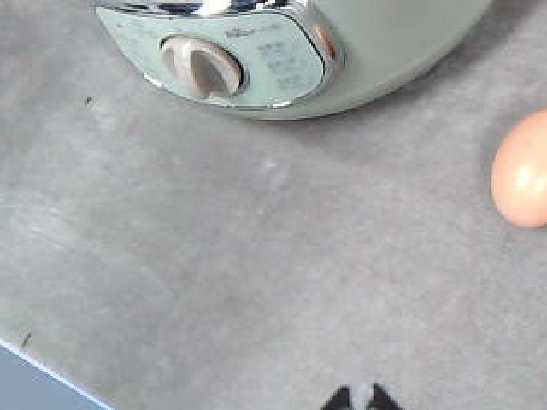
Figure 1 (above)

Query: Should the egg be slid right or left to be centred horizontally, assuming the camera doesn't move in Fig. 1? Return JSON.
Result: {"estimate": "left"}
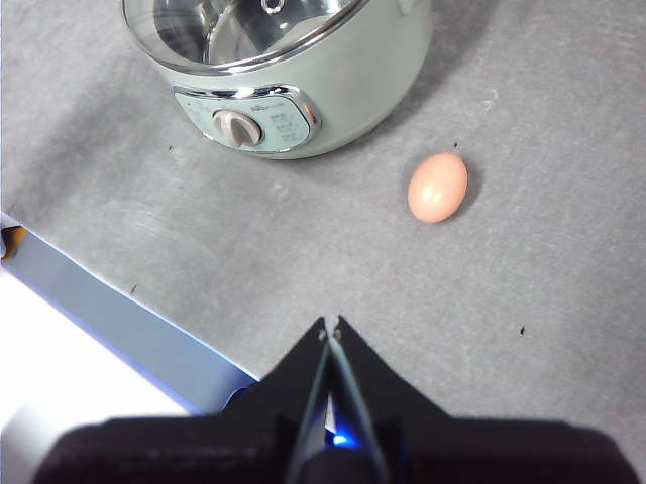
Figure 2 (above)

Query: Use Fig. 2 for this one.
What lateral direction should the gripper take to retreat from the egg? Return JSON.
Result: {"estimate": "left"}
